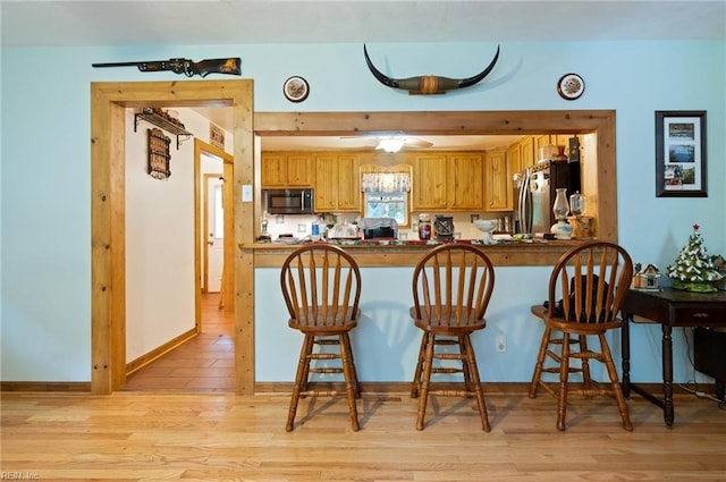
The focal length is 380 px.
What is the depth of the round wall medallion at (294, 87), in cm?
250.8
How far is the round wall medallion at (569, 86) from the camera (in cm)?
247.9
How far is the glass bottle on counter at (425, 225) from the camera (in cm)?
268.8
